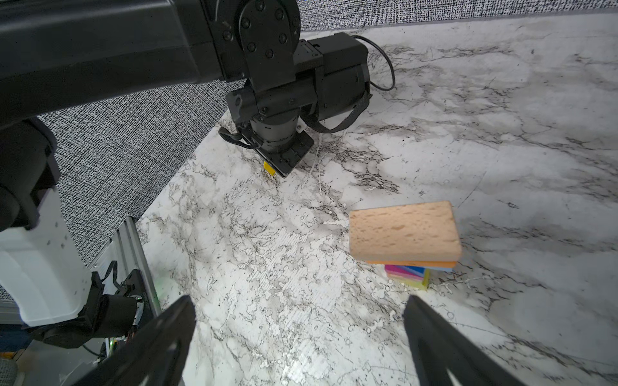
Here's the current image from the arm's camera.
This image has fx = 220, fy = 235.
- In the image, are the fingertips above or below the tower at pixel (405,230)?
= below
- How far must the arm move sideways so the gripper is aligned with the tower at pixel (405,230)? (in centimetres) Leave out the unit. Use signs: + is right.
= 6.3
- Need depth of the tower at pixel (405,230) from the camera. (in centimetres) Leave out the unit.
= 12.7
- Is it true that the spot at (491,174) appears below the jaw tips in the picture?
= no
